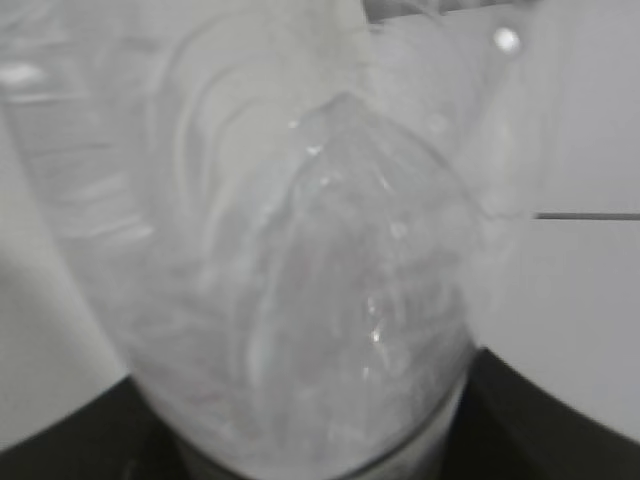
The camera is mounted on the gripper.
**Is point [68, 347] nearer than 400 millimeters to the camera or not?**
yes

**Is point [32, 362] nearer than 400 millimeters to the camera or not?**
yes

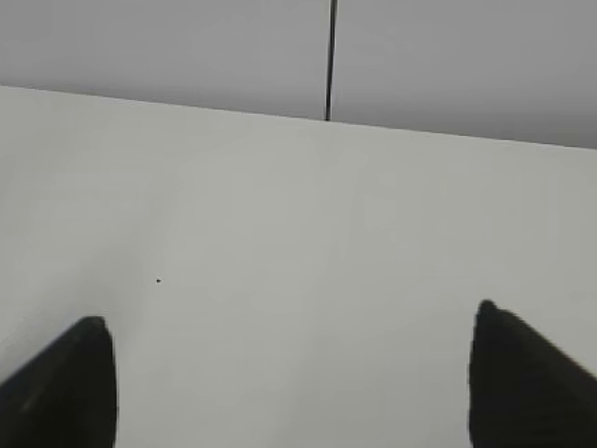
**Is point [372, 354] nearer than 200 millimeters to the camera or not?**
no

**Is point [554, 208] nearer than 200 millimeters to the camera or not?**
no

